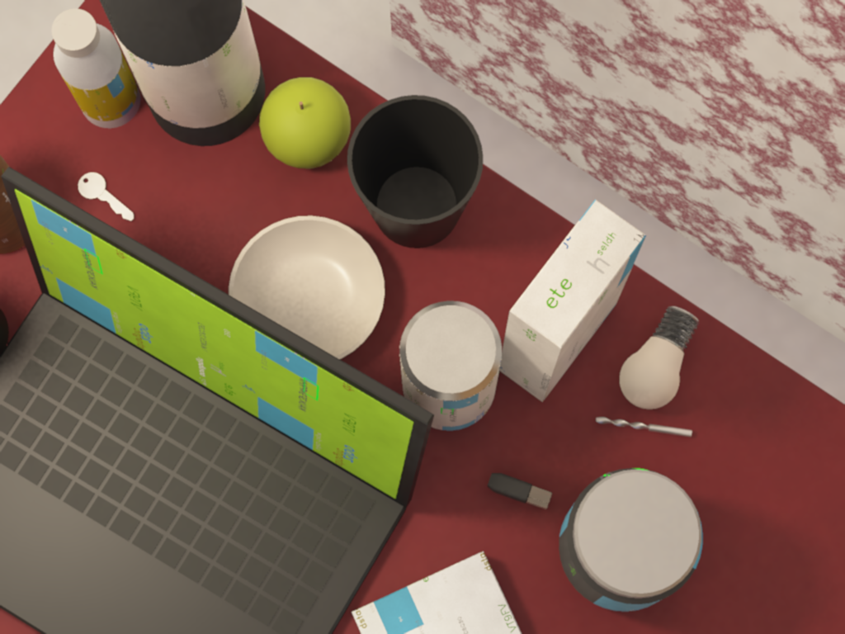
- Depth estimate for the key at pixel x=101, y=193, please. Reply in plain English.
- I'd say 1220 millimetres.
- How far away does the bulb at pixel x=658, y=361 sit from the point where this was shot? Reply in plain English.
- That's 1151 millimetres.
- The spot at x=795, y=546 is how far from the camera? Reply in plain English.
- 1160 millimetres.
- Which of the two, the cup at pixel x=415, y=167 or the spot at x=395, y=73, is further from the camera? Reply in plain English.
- Looks like the spot at x=395, y=73.
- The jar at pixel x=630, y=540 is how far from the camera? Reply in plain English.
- About 1065 millimetres from the camera.
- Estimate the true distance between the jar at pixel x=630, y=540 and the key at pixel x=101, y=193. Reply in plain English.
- My estimate is 464 millimetres.
